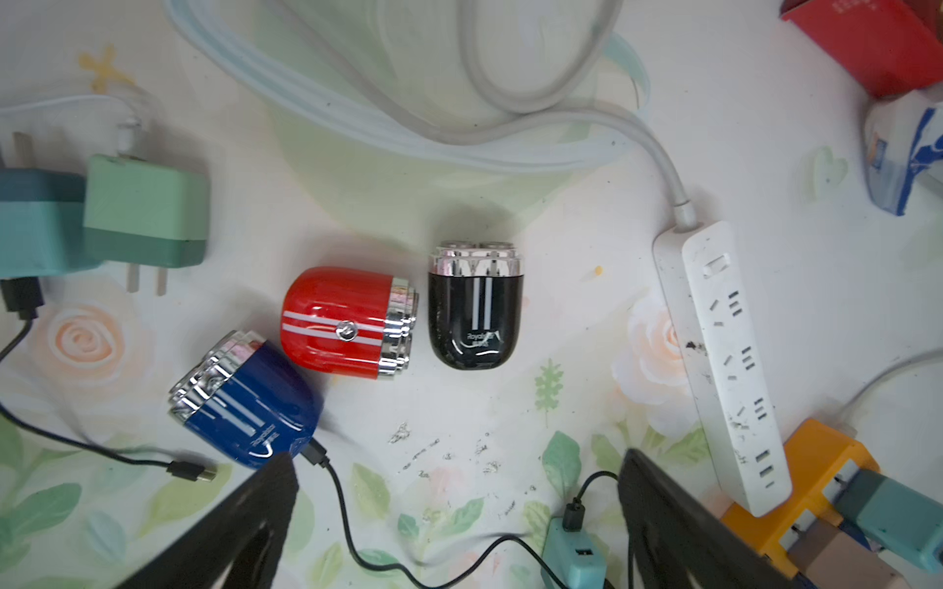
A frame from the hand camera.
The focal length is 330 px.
### From the camera's view, does the white power block near (695, 256) sit to the right or to the left of the mint-green block near (145, 224)?
Right.

### Moving the gripper 70 mm ahead, are its fingertips carried past the white power block near (695, 256)?
Nope.

### Hey, if I nudge the gripper 41 mm forward, are the fingertips going to end up past the mint-green block near (145, 224)?
Nope.

### which vertical way in the frame should the gripper move to stay clear of the mint-green block near (145, 224)?
Down.

